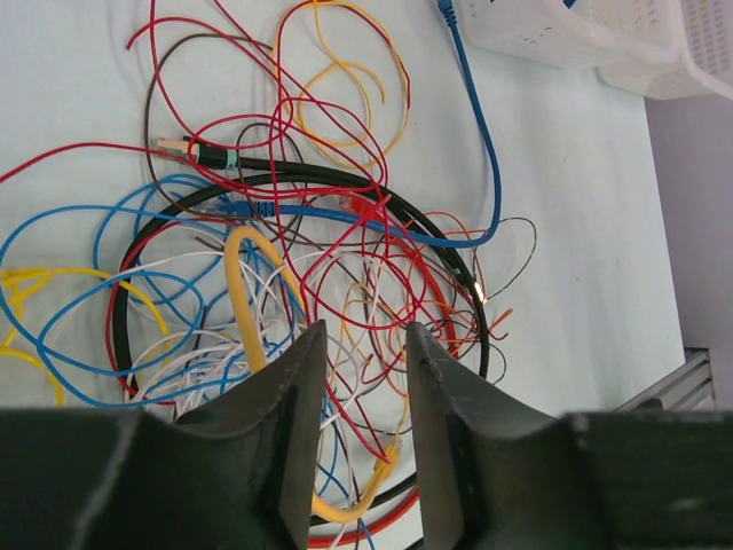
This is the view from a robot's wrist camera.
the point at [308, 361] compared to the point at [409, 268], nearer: point at [308, 361]
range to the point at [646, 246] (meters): 0.621
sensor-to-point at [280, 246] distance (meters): 0.287
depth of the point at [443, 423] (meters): 0.075
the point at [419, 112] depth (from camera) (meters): 0.376
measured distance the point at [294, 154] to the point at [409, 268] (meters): 0.122
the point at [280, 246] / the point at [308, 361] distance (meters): 0.190
